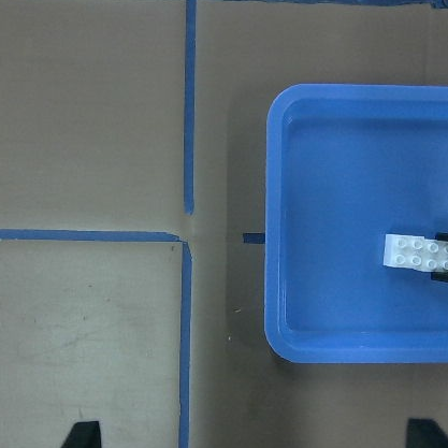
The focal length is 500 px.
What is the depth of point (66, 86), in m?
0.47
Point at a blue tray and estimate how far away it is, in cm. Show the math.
Location: (371, 161)
Opposite edges: (412, 87), (412, 361)
Span in pixels = 361 - 87 = 274 px
Physical span ~ 25.6 cm
Distance = focal length * physical span / span in pixels = 500 * 25.6 / 274 = 46.7 cm
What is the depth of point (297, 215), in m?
0.50
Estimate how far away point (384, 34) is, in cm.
47.9
